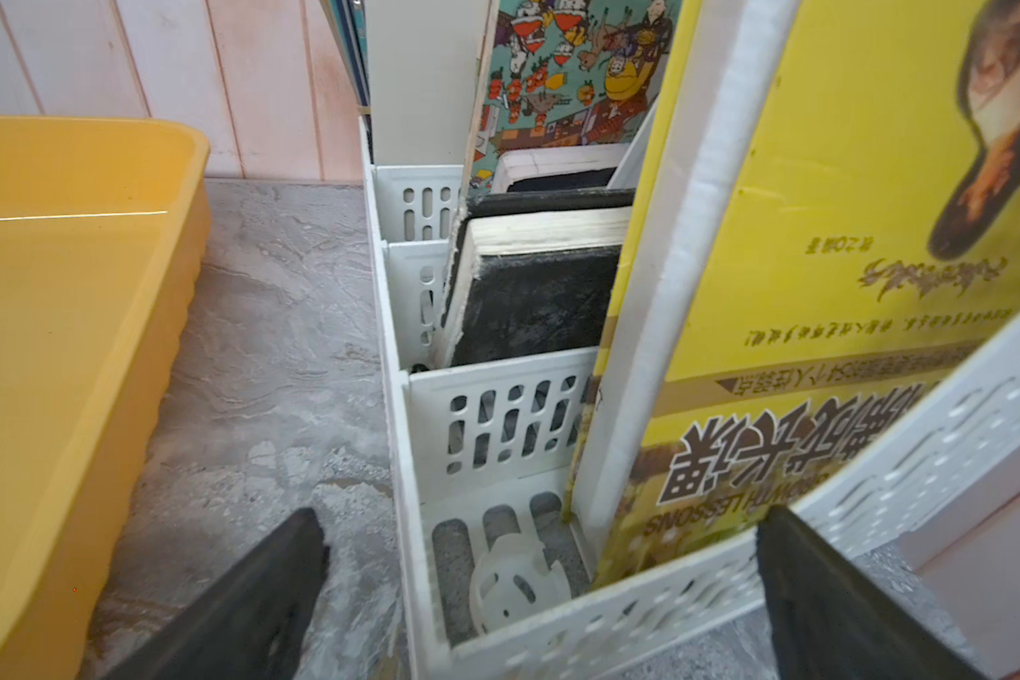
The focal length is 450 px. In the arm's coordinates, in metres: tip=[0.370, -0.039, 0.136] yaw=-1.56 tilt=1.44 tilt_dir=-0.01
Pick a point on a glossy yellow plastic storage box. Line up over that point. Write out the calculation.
Glossy yellow plastic storage box: at (64, 206)
Going straight down, the gripper lands at: (527, 621)
Error right in the image ≈ -0.333 m
Error up in the image ≈ 0.237 m
Image right, in the arm's axes = (cos(yaw), sin(yaw)) = (cos(-1.56), sin(-1.56)) = (0.011, -1.000)
Image up, in the arm's axes = (-sin(yaw), cos(yaw)) = (1.000, 0.011)
Move = error right · image right + error up · image up = -0.333 · (0.011, -1.000) + 0.237 · (1.000, 0.011) = (0.233, 0.336) m
Target = tip + move = (0.370, -0.039) + (0.233, 0.336) = (0.603, 0.297) m
Length of the move = √(0.233² + 0.336²) = 0.409 m
Lined up to begin with (within 0.02 m)? 0.409 ≥ 0.02, so no
